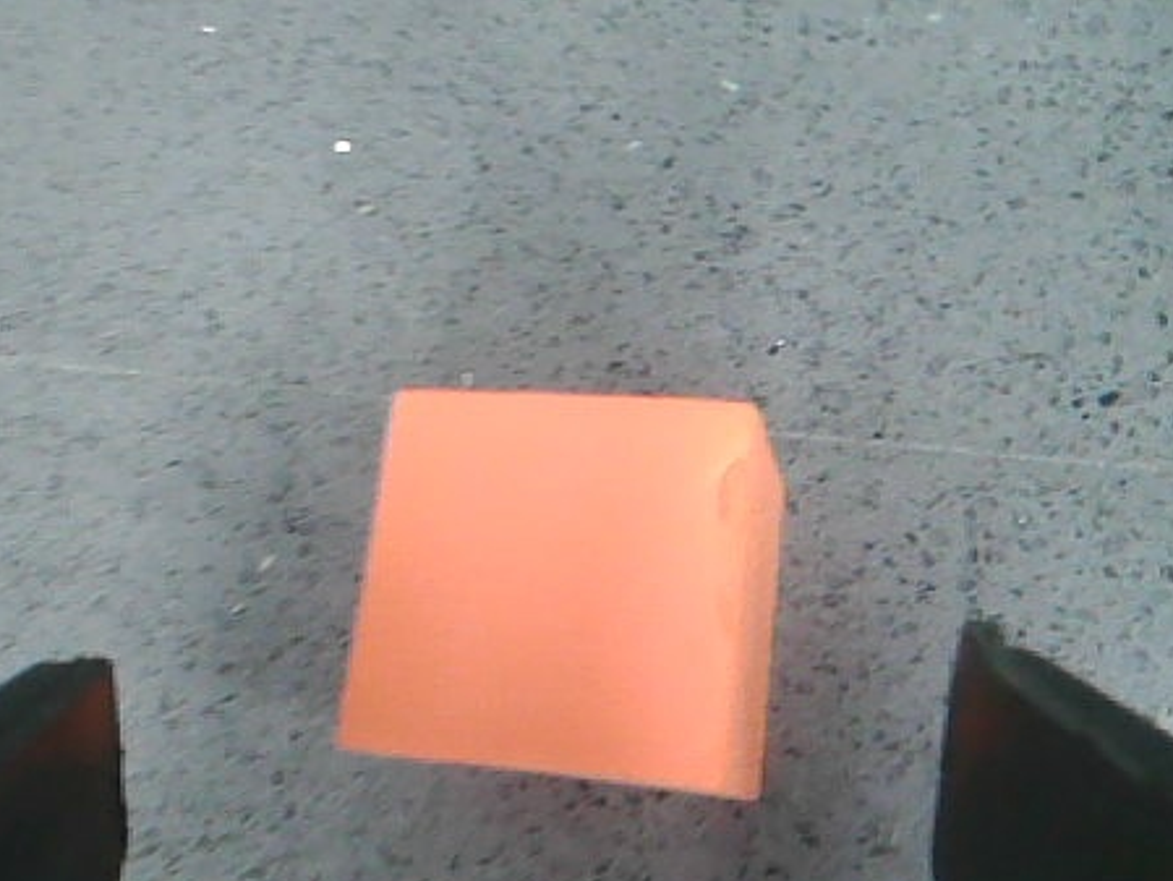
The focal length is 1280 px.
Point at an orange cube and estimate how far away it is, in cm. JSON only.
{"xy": [565, 618], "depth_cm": 19.9}
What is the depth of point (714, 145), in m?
0.281
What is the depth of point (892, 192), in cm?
26.7
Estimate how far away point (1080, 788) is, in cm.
8.9
